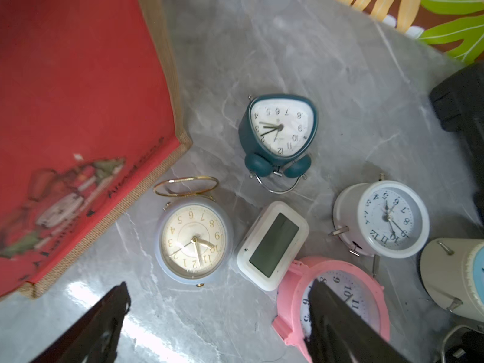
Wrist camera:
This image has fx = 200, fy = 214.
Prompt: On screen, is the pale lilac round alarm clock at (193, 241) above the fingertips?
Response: yep

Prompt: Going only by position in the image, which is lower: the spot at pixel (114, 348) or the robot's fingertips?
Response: the spot at pixel (114, 348)

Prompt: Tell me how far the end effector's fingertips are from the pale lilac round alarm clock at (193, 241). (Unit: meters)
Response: 0.120 meters

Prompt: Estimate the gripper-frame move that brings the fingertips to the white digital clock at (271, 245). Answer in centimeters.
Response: right by 6.4 centimeters, then down by 7.7 centimeters, then forward by 11.5 centimeters

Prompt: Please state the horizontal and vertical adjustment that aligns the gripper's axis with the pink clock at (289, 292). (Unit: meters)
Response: right by 0.081 meters, then down by 0.112 meters

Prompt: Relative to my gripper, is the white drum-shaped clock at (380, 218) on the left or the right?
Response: right

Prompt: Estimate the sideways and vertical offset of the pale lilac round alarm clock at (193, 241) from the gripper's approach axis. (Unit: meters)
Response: left by 0.022 meters, then down by 0.060 meters

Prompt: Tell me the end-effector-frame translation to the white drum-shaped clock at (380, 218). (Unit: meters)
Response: right by 0.194 meters, then down by 0.056 meters, then forward by 0.135 meters

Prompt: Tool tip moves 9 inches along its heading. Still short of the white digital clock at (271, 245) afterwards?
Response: nope

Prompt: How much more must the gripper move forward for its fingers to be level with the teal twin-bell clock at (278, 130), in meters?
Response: 0.186 meters

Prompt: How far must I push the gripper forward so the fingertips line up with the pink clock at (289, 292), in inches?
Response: 3.4 inches

